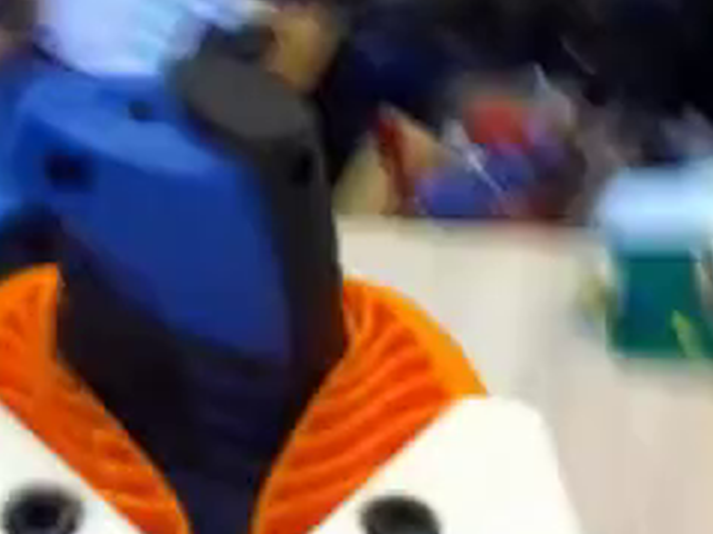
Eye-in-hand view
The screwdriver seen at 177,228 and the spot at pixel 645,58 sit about 2467mm from each other.
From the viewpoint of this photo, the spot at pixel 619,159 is 1183mm away.
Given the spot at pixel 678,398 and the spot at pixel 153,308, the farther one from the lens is the spot at pixel 678,398.
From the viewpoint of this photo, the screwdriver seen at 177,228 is 157mm away.
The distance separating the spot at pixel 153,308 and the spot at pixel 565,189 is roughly 1010mm.
